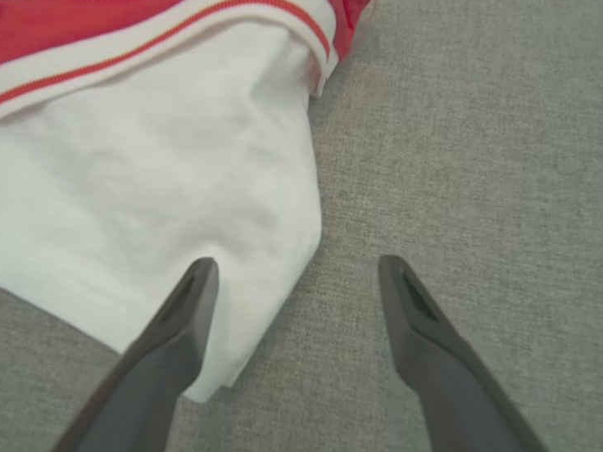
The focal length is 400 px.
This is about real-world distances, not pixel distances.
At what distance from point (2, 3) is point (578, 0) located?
255 millimetres

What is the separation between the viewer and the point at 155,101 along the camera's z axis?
12.3 centimetres

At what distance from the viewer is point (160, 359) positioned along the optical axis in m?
0.074

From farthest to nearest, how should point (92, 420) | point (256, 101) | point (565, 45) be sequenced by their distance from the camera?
point (565, 45), point (256, 101), point (92, 420)

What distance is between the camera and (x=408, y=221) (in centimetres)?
14.1

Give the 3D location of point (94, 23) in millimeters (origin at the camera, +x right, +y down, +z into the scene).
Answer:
(-72, -70, 137)

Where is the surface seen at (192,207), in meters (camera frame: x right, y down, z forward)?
(-0.031, -0.005, 0.114)

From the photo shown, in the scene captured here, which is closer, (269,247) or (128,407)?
(128,407)

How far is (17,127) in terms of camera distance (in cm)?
13.2

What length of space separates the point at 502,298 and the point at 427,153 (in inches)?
2.27

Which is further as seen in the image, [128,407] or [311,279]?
[311,279]

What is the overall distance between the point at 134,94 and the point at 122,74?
1.0cm

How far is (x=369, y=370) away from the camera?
0.121 meters

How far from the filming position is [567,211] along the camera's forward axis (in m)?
0.144

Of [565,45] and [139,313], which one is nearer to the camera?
[139,313]

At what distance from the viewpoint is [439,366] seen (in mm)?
76

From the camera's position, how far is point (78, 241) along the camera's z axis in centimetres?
12.2

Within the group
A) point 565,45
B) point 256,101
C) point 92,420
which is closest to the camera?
point 92,420

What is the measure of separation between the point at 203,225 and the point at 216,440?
62mm

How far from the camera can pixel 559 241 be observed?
5.49 inches

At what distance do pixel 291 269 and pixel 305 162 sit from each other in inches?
1.25

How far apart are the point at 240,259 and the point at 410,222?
6.2cm

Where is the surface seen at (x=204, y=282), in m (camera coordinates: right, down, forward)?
(-0.023, 0.014, 0.096)
